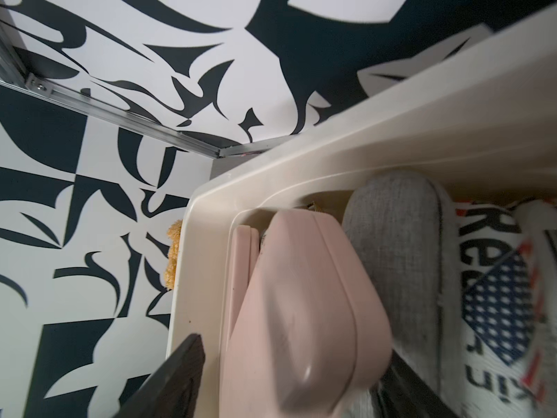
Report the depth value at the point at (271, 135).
Roughly 499 mm.
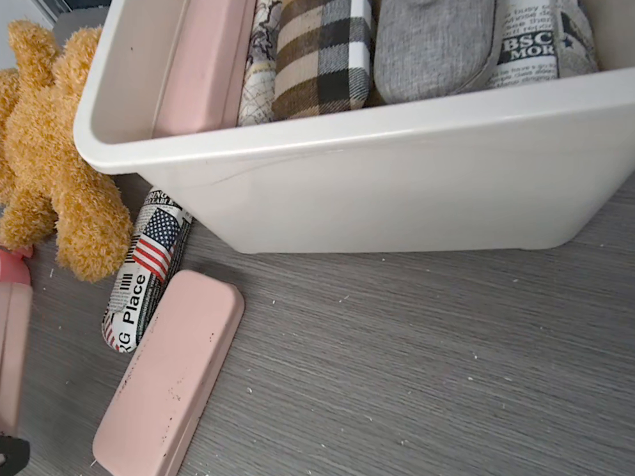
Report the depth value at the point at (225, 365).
Roughly 349 mm.
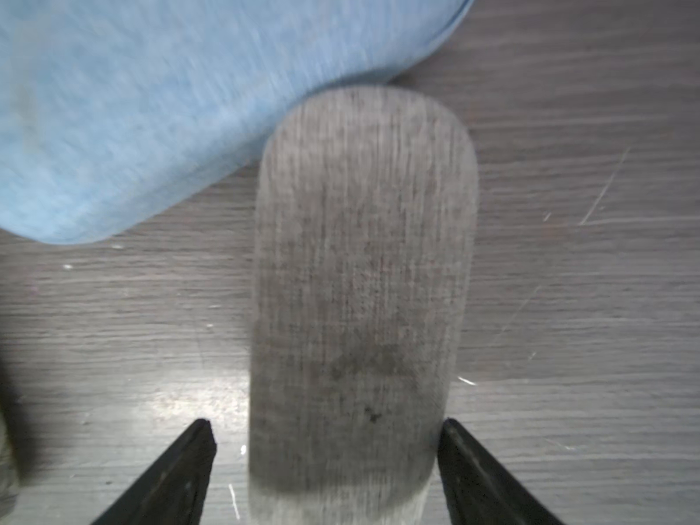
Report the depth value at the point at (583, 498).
Roughly 129 mm.
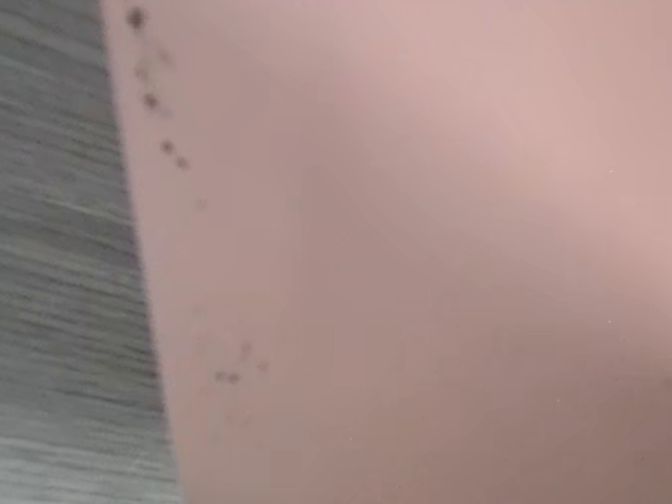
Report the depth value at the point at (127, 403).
Roughly 145 mm.
